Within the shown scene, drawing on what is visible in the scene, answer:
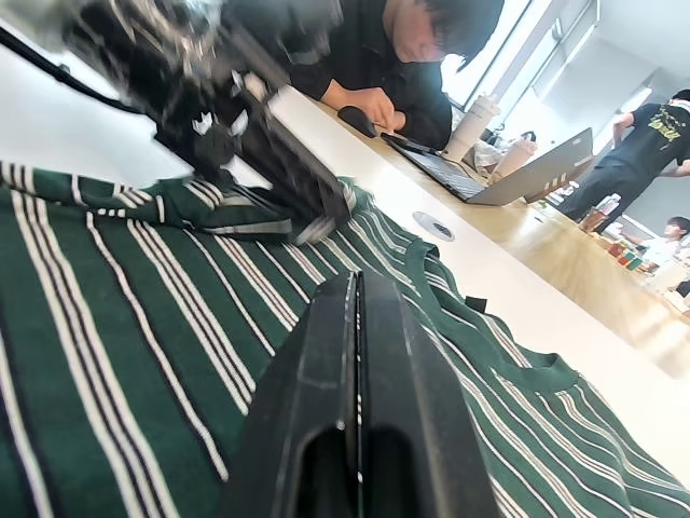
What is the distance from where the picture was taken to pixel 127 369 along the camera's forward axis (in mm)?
115

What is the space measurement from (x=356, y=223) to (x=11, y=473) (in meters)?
0.246

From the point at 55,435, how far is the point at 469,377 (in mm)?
201

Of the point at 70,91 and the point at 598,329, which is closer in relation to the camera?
the point at 70,91

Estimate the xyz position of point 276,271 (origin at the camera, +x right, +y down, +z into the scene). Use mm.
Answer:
(-43, -1, 194)

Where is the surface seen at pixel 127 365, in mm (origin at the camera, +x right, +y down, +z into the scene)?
(-79, 33, 116)

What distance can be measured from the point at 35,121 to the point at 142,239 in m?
0.124

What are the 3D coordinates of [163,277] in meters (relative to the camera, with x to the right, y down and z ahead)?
(-0.086, 0.002, 0.151)

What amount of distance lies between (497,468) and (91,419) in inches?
6.85

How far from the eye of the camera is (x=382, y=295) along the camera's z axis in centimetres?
7.9

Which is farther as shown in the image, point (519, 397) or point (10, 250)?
point (519, 397)

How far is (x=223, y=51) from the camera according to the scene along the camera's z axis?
139mm

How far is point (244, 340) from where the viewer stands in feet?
0.483

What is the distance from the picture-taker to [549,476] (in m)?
0.176

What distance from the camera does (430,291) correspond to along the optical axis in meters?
0.273

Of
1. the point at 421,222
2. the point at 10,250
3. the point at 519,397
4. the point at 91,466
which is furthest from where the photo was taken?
the point at 421,222

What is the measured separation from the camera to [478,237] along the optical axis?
0.518 metres

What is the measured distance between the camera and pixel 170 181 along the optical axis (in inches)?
7.08

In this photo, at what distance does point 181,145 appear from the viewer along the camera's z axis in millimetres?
159

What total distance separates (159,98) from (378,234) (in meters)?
0.200

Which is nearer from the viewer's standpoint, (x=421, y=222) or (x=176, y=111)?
(x=176, y=111)

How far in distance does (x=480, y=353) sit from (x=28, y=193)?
0.271m

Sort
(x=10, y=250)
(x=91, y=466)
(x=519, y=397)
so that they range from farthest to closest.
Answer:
1. (x=519, y=397)
2. (x=10, y=250)
3. (x=91, y=466)
